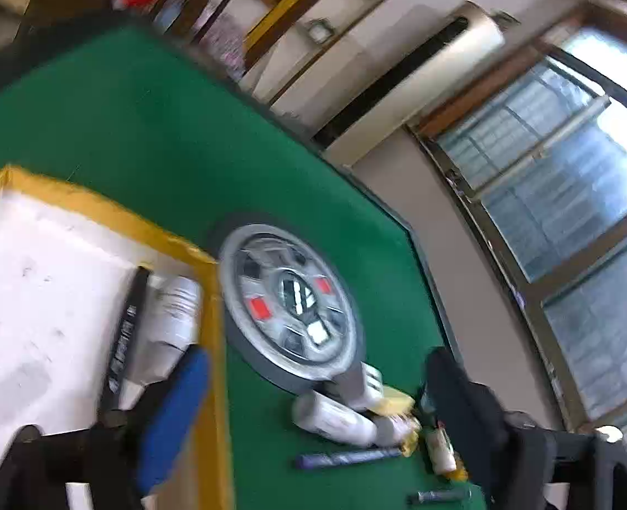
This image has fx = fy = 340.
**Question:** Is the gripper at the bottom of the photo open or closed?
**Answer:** It is open

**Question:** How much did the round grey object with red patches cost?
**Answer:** Can't tell from the photo

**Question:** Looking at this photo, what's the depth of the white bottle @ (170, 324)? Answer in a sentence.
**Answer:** The depth of the white bottle @ (170, 324) is 19.5cm.

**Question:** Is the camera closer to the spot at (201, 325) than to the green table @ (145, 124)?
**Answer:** yes

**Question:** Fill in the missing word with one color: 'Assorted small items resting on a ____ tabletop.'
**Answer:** Green

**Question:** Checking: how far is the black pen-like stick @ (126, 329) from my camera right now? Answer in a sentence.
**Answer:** From the lens, the black pen-like stick @ (126, 329) is about 18.5cm away.

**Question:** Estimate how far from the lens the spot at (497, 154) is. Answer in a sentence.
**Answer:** The image puts the spot at (497, 154) at a depth of 174.7cm.

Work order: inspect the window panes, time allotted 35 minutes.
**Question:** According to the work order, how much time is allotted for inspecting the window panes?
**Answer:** The work order allots 35 minutes.

